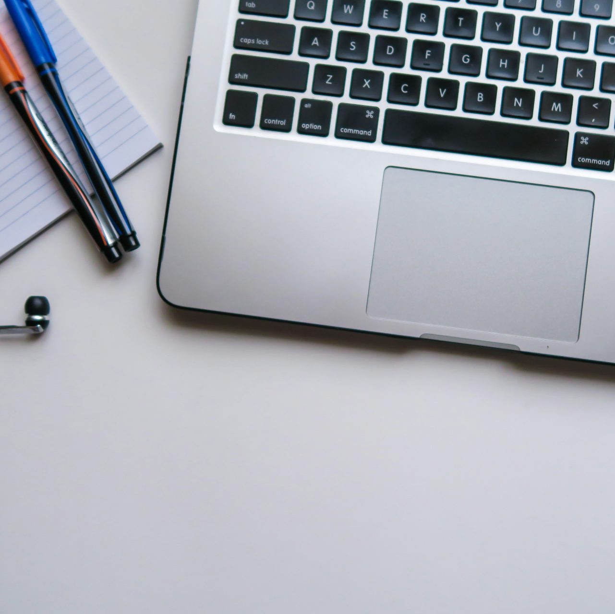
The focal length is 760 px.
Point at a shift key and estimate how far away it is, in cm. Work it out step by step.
Location: (269, 73)
Opposite edges: (231, 68), (307, 77)
Size in the image = √((307 − 231)² + (77 − 68)²) = 77 px
Actual size ≈ 3.9 cm
Distance from the camera = focal length × actual size / size in the image = 760 × 3.9 / 77 = 38.5 cm
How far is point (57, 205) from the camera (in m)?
0.413
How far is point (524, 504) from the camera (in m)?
0.406
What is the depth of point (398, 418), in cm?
40.9
